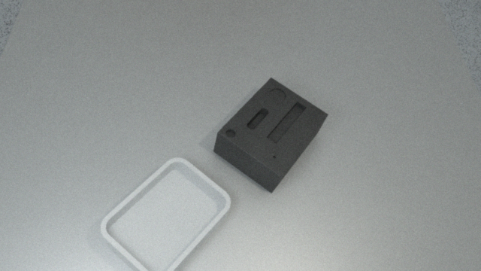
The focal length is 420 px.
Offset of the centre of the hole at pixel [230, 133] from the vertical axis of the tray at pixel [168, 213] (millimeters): 195
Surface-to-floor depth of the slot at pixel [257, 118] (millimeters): 20
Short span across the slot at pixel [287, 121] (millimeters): 24
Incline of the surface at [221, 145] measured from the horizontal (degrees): 90
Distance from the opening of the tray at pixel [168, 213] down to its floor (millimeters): 33
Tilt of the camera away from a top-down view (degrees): 35
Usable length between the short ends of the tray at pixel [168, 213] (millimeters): 191
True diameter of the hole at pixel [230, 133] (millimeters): 20
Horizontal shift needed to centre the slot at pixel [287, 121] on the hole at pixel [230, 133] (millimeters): 126
